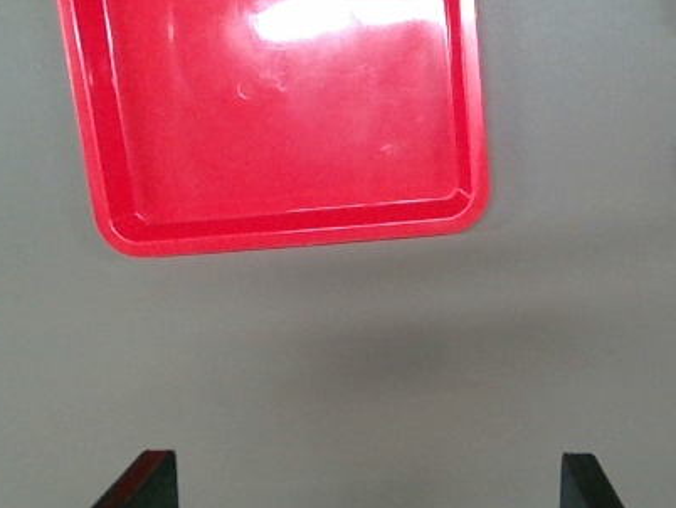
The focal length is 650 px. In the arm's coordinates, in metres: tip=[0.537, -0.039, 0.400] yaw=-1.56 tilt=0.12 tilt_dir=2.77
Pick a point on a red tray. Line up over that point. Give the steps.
Red tray: at (274, 63)
Going straight down, the gripper lands at: (421, 198)
Offset right in the picture ≈ -0.122 m
Offset up in the picture ≈ 0.115 m
Picture right, in the arm's axes = (cos(yaw), sin(yaw)) = (cos(-1.56), sin(-1.56)) = (0.011, -1.000)
Picture up, in the arm's axes = (-sin(yaw), cos(yaw)) = (1.000, 0.011)
Move = offset right · picture right + offset up · picture up = -0.122 · (0.011, -1.000) + 0.115 · (1.000, 0.011) = (0.114, 0.123) m
Target = tip + move = (0.537, -0.039) + (0.114, 0.123) = (0.651, 0.084) m
Distance to move = √(0.114² + 0.123²) = 0.168 m
Already lined up (within 0.02 m)? 0.168 ≥ 0.02, so no
